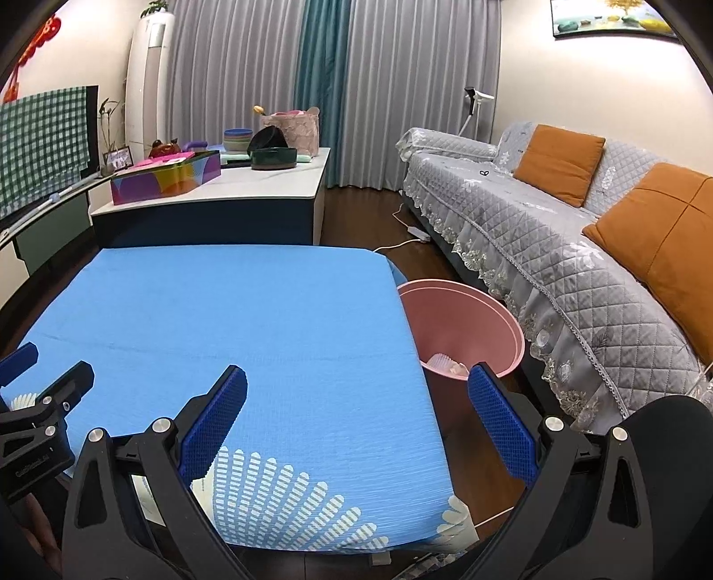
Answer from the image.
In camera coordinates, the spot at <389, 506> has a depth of 16.7 cm.
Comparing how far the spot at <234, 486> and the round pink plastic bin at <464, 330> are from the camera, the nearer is the spot at <234, 486>.
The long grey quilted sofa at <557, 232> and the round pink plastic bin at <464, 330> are 32.2 cm apart.
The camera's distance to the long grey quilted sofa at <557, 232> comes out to 49.0 cm.
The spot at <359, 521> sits 15.5 cm from the camera.
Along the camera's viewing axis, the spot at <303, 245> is 52.4 cm out.
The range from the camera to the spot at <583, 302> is 39.8 cm.
